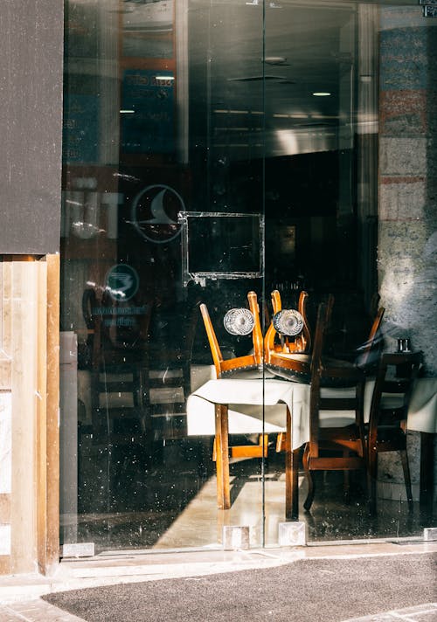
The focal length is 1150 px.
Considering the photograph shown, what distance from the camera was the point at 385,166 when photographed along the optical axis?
6.88 m

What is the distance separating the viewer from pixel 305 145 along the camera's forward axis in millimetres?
6621

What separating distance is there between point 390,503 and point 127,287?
2.06 meters

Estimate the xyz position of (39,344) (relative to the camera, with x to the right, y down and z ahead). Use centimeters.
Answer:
(-94, 18, 604)

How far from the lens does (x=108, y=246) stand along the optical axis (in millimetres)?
6465

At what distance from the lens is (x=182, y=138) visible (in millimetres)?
6520

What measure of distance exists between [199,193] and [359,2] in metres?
1.52

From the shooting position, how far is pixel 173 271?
6.54 metres

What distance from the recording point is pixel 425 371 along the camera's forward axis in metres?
7.00

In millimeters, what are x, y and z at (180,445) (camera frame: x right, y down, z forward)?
(-219, 771, 6594)

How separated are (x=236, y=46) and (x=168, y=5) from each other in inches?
17.7

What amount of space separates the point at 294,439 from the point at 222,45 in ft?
7.64

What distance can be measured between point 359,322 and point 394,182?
874 mm

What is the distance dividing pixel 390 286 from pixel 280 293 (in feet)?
2.34

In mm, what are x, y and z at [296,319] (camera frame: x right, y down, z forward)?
(458, 49, 6715)

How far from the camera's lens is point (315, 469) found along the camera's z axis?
6789mm

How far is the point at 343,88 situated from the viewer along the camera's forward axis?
22.1 ft

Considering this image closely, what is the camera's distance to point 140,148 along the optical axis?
6.47 meters
